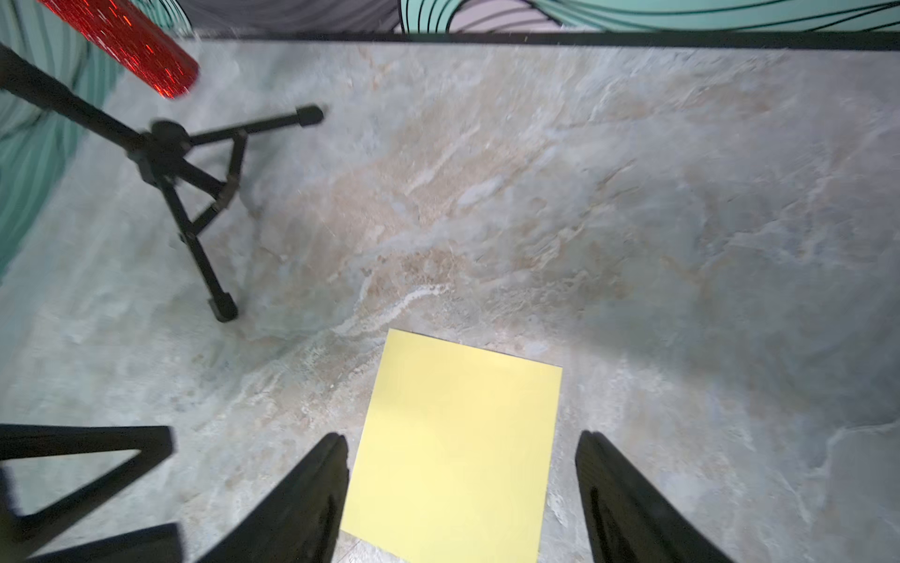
Question: Along the hand's own axes, what displacement gets it to the yellow square paper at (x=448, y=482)? Roughly is fine.
Answer: The move is 7 mm left, 98 mm down and 55 mm forward.

